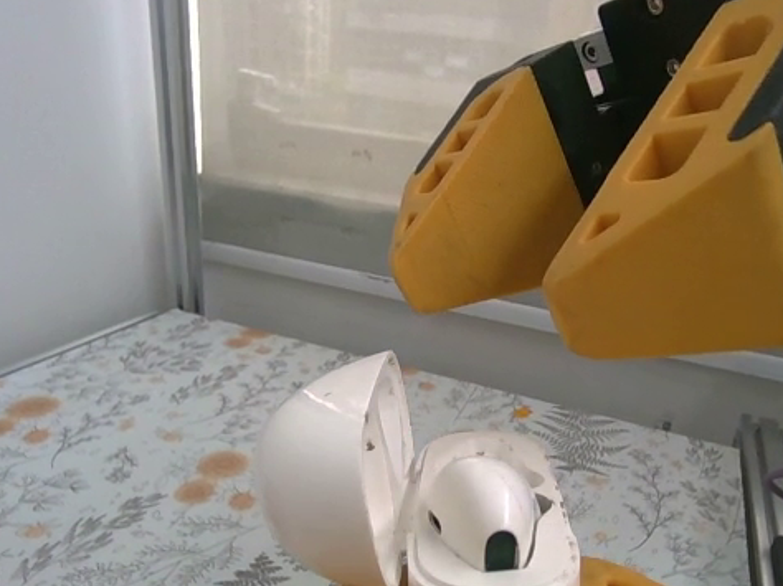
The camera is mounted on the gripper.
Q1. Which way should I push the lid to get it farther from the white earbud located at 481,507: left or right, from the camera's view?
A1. left

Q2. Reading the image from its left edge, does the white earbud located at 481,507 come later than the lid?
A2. yes

